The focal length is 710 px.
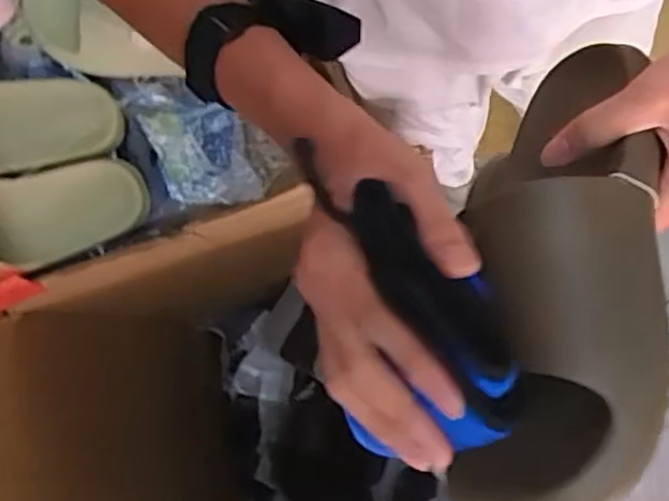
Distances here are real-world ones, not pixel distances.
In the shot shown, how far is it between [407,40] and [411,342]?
365 millimetres

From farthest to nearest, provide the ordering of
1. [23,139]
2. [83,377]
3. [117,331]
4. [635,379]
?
[117,331]
[83,377]
[23,139]
[635,379]

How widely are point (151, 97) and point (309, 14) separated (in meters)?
0.387

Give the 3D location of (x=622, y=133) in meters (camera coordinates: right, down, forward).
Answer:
(0.143, -0.058, 0.331)

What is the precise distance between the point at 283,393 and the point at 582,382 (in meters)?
1.069

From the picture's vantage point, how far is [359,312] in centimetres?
31.1

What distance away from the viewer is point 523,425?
27.5cm

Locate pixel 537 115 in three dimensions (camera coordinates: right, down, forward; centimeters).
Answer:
(12.0, -7.9, 39.8)

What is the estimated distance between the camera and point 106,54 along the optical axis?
2.422 feet

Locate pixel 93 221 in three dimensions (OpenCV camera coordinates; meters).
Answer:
(-0.228, -0.032, 0.763)

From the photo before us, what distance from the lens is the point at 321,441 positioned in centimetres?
118.1

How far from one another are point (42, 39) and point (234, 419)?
2.817 feet

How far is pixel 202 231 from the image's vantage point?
28.89 inches

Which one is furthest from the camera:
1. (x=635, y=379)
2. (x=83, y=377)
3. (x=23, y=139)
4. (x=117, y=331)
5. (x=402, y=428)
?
(x=117, y=331)

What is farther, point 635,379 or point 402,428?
point 402,428

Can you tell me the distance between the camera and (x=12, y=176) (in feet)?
2.432

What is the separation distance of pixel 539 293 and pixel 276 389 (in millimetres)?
1061

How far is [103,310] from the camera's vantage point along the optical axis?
3.578 feet

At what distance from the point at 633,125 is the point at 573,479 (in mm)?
171

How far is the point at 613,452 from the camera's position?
260 millimetres

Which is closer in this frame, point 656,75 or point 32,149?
point 656,75

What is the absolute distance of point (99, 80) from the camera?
0.785 meters
